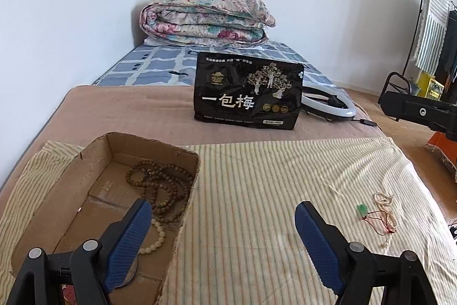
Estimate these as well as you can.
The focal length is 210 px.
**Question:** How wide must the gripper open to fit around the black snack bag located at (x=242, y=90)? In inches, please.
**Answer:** 6.0

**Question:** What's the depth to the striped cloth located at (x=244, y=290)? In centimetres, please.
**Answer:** 20.7

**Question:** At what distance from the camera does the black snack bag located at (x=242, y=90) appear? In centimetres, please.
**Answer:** 44.8

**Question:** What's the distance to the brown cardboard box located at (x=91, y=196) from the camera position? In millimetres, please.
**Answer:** 272

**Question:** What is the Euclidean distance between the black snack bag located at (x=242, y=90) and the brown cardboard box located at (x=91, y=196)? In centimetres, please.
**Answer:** 35.8

